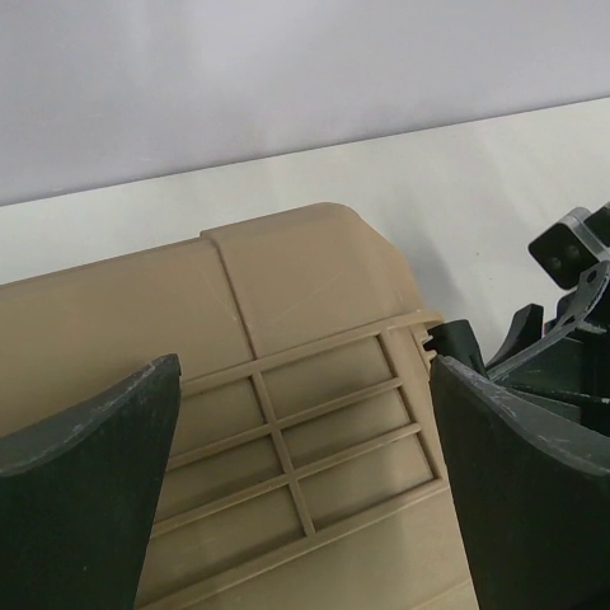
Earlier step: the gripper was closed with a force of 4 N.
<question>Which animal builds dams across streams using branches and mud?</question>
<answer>Beavers build dams across streams using branches and mud.</answer>
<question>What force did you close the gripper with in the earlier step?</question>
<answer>The gripper was closed with a force of 4 N.</answer>
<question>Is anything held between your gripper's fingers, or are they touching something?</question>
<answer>A large tan object with raised ribs sits between your fingers, but it isn't clear whether they are touching it.</answer>
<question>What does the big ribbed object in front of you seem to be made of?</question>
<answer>It seems to be made of molded plastic.</answer>
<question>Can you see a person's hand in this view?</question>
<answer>No, there is no person's hand in view.</answer>
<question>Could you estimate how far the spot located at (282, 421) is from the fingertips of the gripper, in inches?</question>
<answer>0.8 inches</answer>
